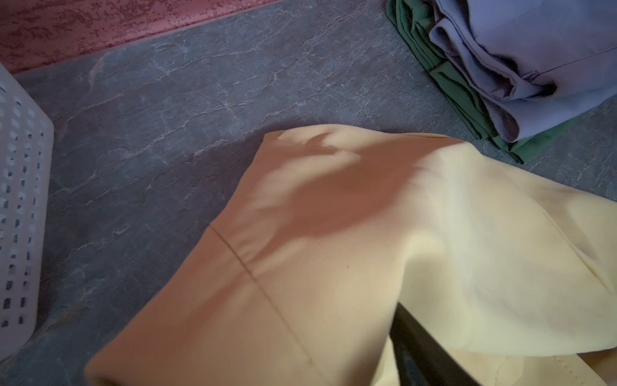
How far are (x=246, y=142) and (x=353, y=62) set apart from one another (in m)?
0.170

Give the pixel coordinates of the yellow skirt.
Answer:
(333, 250)

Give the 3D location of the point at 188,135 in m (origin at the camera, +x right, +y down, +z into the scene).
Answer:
(-0.127, -0.056, 0.233)

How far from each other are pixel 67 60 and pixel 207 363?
35.8cm

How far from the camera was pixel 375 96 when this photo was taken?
26.7cm

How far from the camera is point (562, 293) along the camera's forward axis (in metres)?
0.153

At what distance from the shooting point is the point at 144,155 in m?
0.223

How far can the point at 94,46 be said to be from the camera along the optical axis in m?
0.260

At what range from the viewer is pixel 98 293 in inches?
7.21

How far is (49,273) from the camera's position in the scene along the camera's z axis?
0.185 meters

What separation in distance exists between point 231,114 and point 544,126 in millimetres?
331

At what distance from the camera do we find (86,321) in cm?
17.7

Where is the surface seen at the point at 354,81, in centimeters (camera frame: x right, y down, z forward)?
(6.0, -12.8, 27.1)

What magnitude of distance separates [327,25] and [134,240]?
0.329 meters

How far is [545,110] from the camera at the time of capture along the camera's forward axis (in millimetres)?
219

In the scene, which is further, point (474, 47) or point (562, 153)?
point (562, 153)

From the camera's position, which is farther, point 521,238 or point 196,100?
point 196,100

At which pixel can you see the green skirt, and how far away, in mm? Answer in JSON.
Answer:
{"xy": [460, 90], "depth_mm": 258}
